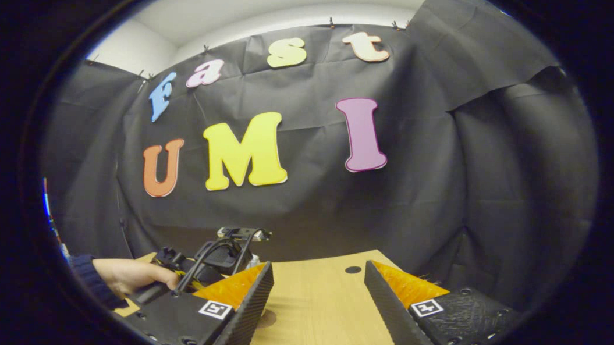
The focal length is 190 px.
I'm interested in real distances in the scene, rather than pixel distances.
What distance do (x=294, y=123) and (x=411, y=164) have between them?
47.3cm

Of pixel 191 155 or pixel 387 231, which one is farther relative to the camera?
pixel 191 155

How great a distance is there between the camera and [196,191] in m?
0.690

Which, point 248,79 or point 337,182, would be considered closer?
point 337,182

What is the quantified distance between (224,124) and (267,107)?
202 mm

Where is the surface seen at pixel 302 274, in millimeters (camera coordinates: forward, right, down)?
(541, -22, 390)

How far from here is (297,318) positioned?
0.993ft

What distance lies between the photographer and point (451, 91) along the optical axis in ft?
1.728

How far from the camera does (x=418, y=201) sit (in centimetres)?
59.4

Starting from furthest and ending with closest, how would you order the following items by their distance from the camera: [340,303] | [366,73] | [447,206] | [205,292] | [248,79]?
[248,79], [366,73], [447,206], [340,303], [205,292]

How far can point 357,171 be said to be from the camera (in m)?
0.619

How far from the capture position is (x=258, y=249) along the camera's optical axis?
65.9 cm

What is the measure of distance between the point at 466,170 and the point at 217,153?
3.336 feet

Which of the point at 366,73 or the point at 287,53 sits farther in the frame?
the point at 287,53

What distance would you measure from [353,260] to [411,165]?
453 mm

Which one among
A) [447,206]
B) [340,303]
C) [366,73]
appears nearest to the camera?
[340,303]

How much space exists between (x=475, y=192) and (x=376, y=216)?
1.379 ft

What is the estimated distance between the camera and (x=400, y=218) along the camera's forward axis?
0.610 meters

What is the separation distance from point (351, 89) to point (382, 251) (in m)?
0.747

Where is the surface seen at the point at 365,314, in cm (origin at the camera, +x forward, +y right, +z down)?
(28.4, 12.3, 35.9)

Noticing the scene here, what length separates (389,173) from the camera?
615 mm

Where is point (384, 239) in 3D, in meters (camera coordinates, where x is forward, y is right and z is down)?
(0.629, 0.296, 0.294)

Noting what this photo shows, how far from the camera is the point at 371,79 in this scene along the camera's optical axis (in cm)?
65.5
